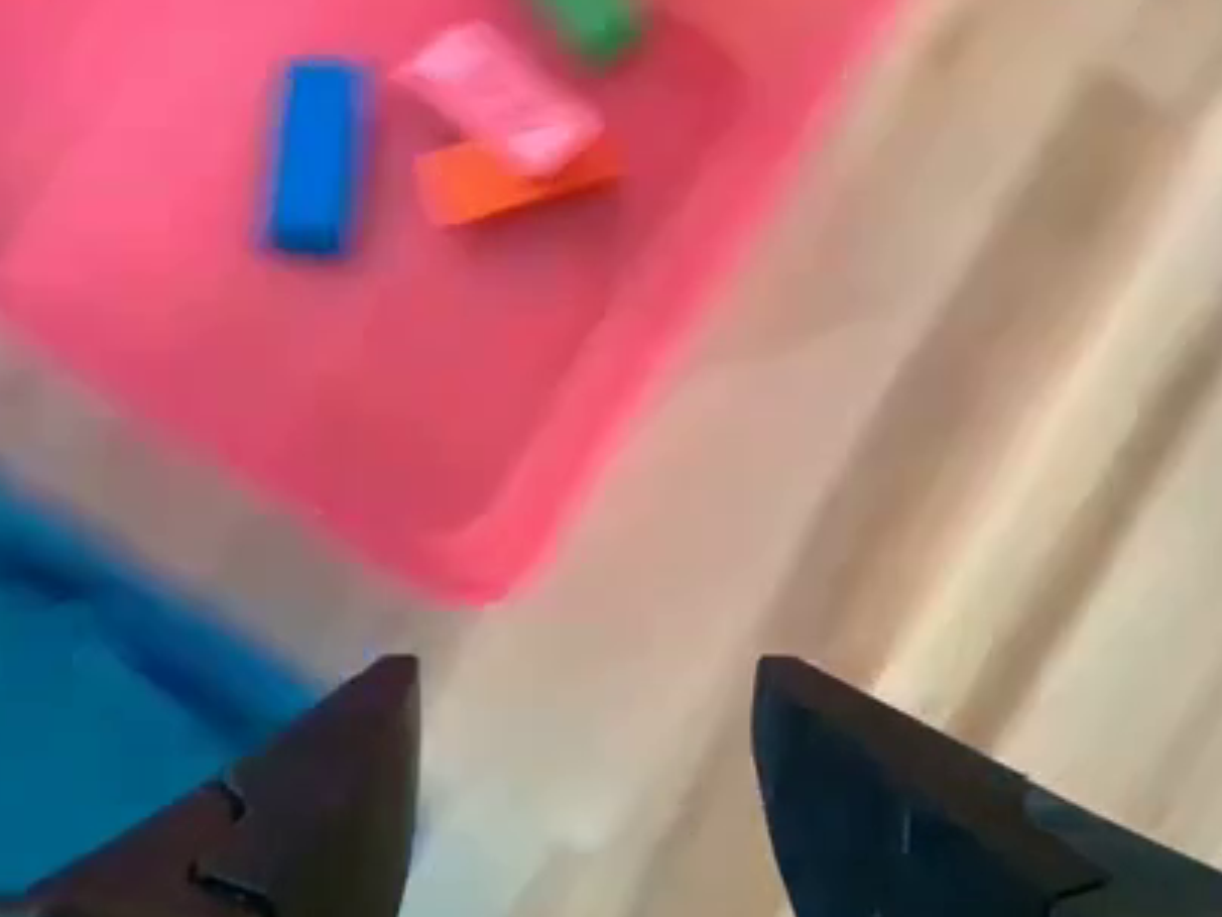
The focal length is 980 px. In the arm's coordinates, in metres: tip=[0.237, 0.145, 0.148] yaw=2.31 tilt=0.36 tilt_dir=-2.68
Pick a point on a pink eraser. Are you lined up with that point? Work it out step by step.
Pink eraser: at (470, 74)
Spot straight below the gripper: (493, 605)
Error right in the picture ≈ -0.007 m
Error up in the picture ≈ 0.139 m
Picture right, in the arm's axes = (cos(yaw), sin(yaw)) = (cos(2.31), sin(2.31)) = (-0.674, 0.739)
Picture up, in the arm's axes = (-sin(yaw), cos(yaw)) = (-0.739, -0.674)
Move = error right × picture right + error up × picture up = -0.007 × (-0.674, 0.739) + 0.139 × (-0.739, -0.674) = (-0.098, -0.099) m
Target = tip + move = (0.237, 0.145) + (-0.098, -0.099) = (0.139, 0.046) m
Distance to move = √((-0.098)² + (-0.099)²) = 0.139 m
Lined up (within 0.02 m)? 0.139 ≥ 0.02, so no
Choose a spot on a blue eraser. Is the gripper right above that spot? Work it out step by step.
Blue eraser: at (322, 119)
Spot straight below the gripper: (493, 605)
Error right in the picture ≈ -0.045 m
Error up in the picture ≈ 0.127 m
Picture right, in the arm's axes = (cos(yaw), sin(yaw)) = (cos(2.31), sin(2.31)) = (-0.674, 0.739)
Picture up, in the arm's axes = (-sin(yaw), cos(yaw)) = (-0.739, -0.674)
Move = error right × picture right + error up × picture up = -0.045 × (-0.674, 0.739) + 0.127 × (-0.739, -0.674) = (-0.064, -0.119) m
Target = tip + move = (0.237, 0.145) + (-0.064, -0.119) = (0.173, 0.026) m
Distance to move = √((-0.064)² + (-0.119)²) = 0.135 m
Lined up (within 0.02 m)? 0.135 ≥ 0.02, so no
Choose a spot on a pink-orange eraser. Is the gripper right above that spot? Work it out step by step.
Pink-orange eraser: at (470, 189)
Spot straight below the gripper: (493, 605)
Error right in the picture ≈ -0.007 m
Error up in the picture ≈ 0.110 m
Picture right, in the arm's axes = (cos(yaw), sin(yaw)) = (cos(2.31), sin(2.31)) = (-0.674, 0.739)
Picture up, in the arm's axes = (-sin(yaw), cos(yaw)) = (-0.739, -0.674)
Move = error right × picture right + error up × picture up = -0.007 × (-0.674, 0.739) + 0.110 × (-0.739, -0.674) = (-0.077, -0.079) m
Target = tip + move = (0.237, 0.145) + (-0.077, -0.079) = (0.160, 0.066) m
Distance to move = √((-0.077)² + (-0.079)²) = 0.110 m
Lined up (within 0.02 m)? 0.110 ≥ 0.02, so no
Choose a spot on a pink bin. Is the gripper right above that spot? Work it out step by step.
Pink bin: at (19, 119)
Spot straight below the gripper: (493, 605)
Error right in the picture ≈ -0.124 m
Error up in the picture ≈ 0.128 m
Picture right, in the arm's axes = (cos(yaw), sin(yaw)) = (cos(2.31), sin(2.31)) = (-0.674, 0.739)
Picture up, in the arm's axes = (-sin(yaw), cos(yaw)) = (-0.739, -0.674)
Move = error right × picture right + error up × picture up = -0.124 × (-0.674, 0.739) + 0.128 × (-0.739, -0.674) = (-0.011, -0.178) m
Target = tip + move = (0.237, 0.145) + (-0.011, -0.178) = (0.226, -0.033) m
Distance to move = √((-0.011)² + (-0.178)²) = 0.178 m
Lined up (within 0.02 m)? 0.178 ≥ 0.02, so no
